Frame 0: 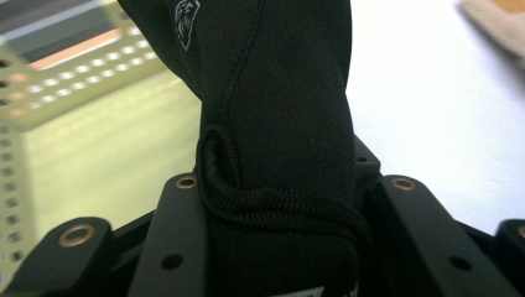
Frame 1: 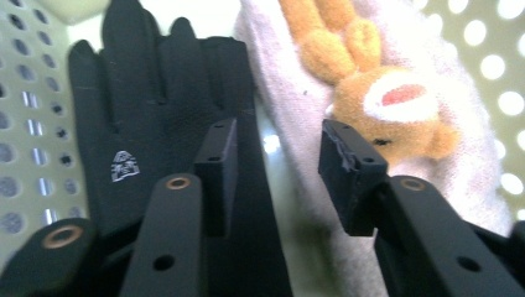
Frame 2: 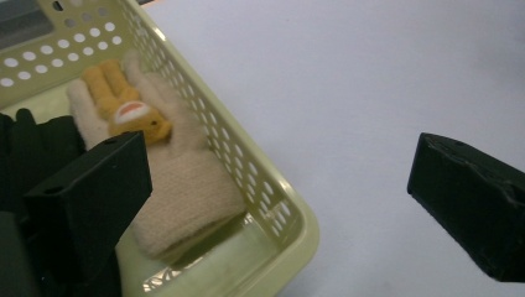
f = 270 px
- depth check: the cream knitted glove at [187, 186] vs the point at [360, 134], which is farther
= point at [360, 134]
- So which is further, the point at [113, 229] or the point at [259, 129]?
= point at [259, 129]
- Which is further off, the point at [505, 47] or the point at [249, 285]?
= point at [505, 47]
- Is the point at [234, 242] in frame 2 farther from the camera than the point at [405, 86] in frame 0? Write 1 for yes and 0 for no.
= 0
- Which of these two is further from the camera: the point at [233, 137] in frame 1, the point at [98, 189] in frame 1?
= point at [98, 189] in frame 1
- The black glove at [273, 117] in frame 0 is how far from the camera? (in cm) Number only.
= 7.0
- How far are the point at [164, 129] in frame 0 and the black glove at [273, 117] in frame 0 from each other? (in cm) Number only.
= 20.8
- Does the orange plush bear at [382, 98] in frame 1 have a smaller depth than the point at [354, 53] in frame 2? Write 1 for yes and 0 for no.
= 1
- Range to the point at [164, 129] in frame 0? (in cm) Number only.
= 25.5
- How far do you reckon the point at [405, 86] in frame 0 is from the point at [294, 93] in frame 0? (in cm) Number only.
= 23.8
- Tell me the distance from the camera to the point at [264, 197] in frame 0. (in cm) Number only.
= 6.4
